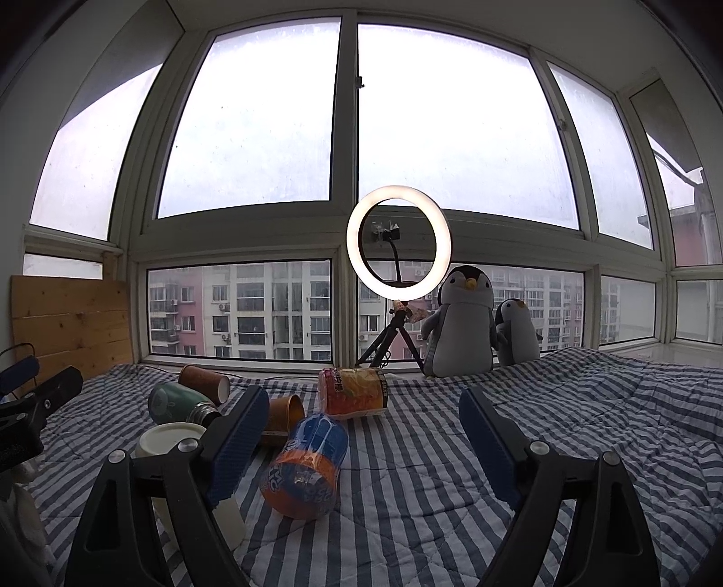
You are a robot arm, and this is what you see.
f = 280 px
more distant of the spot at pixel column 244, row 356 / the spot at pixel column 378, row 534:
the spot at pixel column 244, row 356
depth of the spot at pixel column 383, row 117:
0.728 meters
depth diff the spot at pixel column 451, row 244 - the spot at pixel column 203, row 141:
-0.162 meters
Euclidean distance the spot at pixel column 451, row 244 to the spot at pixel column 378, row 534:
0.492 meters
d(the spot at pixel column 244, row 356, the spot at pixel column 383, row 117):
0.865 meters
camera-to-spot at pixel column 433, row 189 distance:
0.761 meters
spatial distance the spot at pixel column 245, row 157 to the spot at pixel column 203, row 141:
0.196 meters
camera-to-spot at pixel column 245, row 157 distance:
0.692 meters
